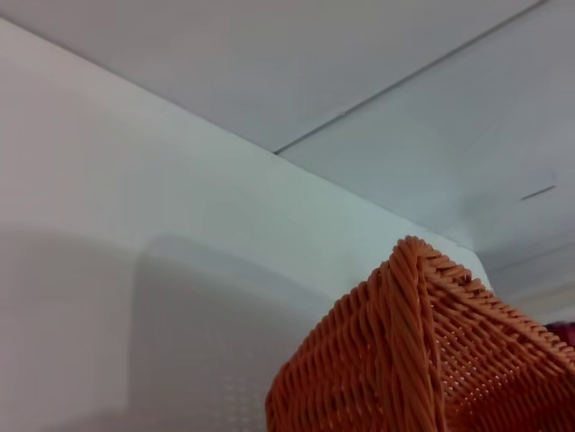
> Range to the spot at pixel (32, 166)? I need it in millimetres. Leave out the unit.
251
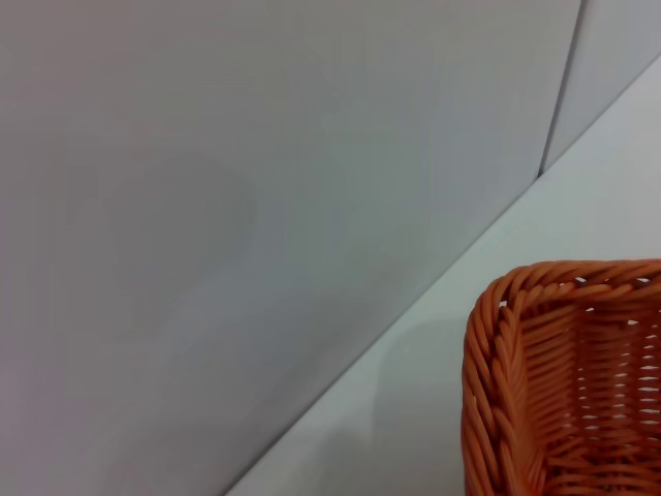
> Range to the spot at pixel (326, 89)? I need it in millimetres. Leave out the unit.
180
